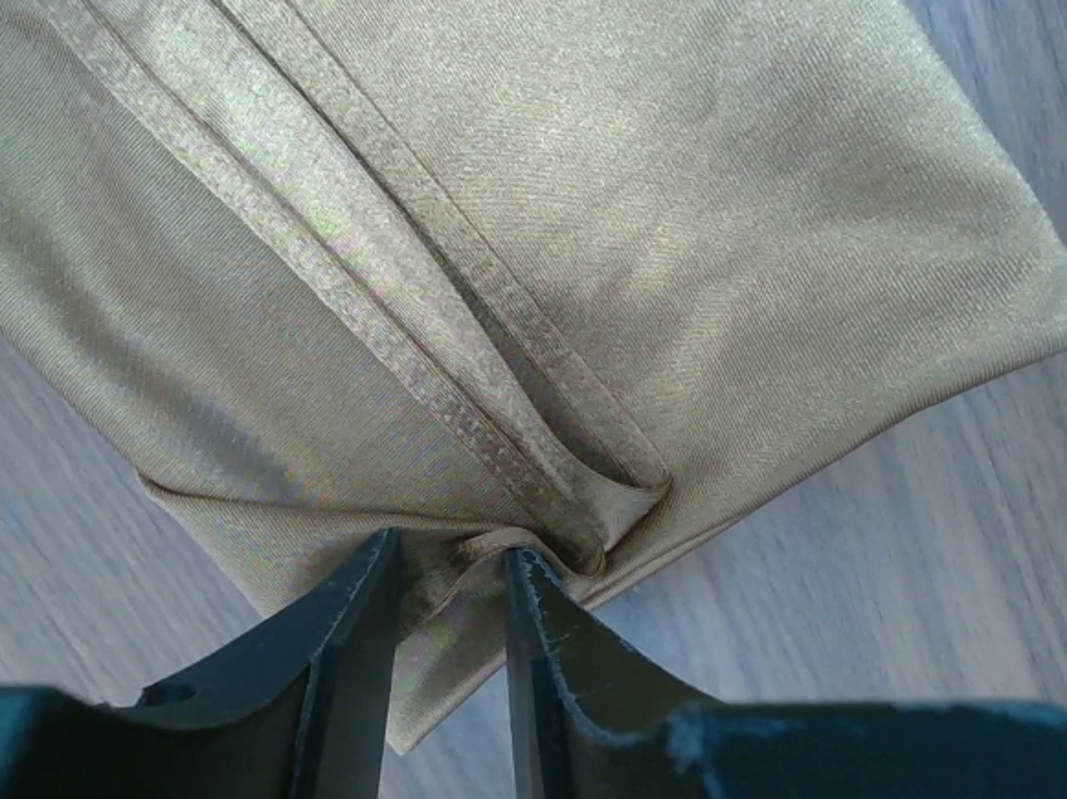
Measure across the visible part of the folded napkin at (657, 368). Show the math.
True size: about 18.5 cm
Edges: (37, 368), (1014, 368)
Size in the image = 1014 - 37 = 977 px
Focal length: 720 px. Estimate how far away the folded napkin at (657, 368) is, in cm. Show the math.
Distance from the camera = focal length * true size / size in the image = 720 * 18.5 / 977 = 13.6 cm
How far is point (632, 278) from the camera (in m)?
0.128
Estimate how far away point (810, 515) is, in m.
0.140
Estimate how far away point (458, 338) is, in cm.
13.4
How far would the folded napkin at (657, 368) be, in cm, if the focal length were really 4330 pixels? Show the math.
Distance from the camera = focal length * true size / size in the image = 4330 * 18.5 / 977 = 82.0 cm
